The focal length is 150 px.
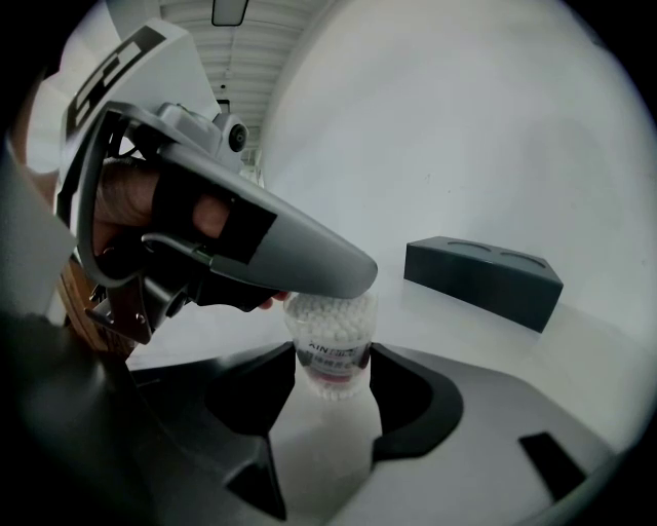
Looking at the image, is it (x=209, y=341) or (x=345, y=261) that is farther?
(x=209, y=341)

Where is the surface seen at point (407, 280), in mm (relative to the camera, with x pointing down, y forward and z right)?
(32, 270, 143)

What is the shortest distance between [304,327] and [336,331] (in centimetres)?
1.7

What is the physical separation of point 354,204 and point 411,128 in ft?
1.039

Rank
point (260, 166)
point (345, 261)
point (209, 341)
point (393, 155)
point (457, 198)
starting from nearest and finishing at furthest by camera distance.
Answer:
point (345, 261)
point (209, 341)
point (457, 198)
point (393, 155)
point (260, 166)

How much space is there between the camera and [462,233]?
0.908 feet

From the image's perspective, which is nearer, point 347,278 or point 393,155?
point 347,278

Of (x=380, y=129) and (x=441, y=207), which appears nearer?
(x=441, y=207)

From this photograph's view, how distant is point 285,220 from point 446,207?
0.393 metres

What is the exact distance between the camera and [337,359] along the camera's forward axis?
0.254 feet

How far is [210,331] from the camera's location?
0.177 metres

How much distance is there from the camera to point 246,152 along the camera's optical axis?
7.688ft

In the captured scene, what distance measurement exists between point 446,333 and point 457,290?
8.6cm

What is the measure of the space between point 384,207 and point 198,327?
530mm

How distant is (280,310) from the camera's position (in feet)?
0.723

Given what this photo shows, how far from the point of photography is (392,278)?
0.287 meters

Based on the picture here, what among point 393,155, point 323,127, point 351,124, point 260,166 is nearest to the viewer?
point 393,155

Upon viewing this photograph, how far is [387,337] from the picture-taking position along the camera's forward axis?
15.7 cm

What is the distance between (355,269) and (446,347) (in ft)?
0.498

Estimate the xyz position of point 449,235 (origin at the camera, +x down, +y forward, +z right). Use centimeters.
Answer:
(-6.5, 30.4, 27.4)

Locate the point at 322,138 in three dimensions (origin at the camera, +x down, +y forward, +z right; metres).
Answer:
(-0.614, 0.636, -0.036)

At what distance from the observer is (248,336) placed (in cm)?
17.2

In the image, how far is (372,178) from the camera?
0.465 m
